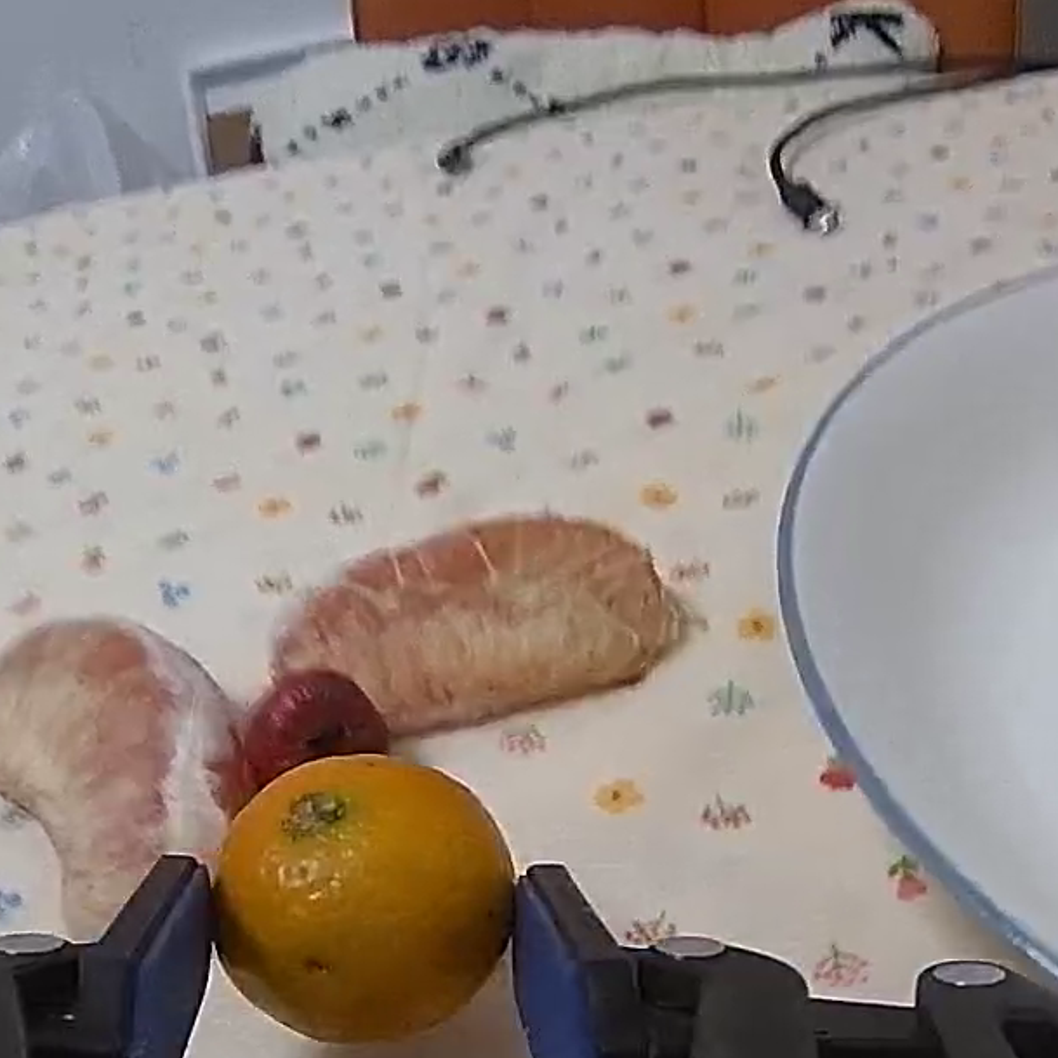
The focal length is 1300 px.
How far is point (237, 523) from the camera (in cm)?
30.5
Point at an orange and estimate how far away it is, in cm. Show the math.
Position in the image: (369, 900)
Opposite edges: (364, 756), (364, 1043)
Apparent span = 1043 - 756 = 287 px
Physical span: about 3.1 cm
Distance from the camera = focal length * physical span / apparent span = 1300 * 3.1 / 287 = 14.0 cm
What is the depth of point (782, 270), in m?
0.350
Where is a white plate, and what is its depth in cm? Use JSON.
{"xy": [886, 749], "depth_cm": 16.3}
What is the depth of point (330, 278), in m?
0.416
